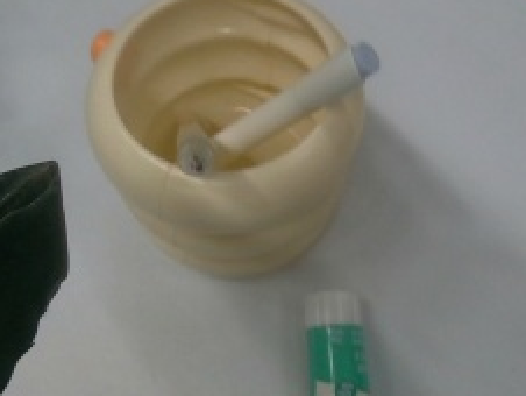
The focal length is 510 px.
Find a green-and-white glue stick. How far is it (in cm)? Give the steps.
Location: (333, 324)
Edge pixels: (311, 364), (364, 361)
Size in the image = √((364 − 311)² + (364 − 361)²) = 53 px
Actual size ≈ 2.2 cm
Distance = focal length × actual size / size in the image = 510 × 2.2 / 53 = 21.2 cm
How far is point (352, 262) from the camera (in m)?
0.25
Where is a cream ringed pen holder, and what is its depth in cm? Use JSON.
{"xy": [229, 40], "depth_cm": 22.2}
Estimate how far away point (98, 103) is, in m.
0.17
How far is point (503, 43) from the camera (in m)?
0.30
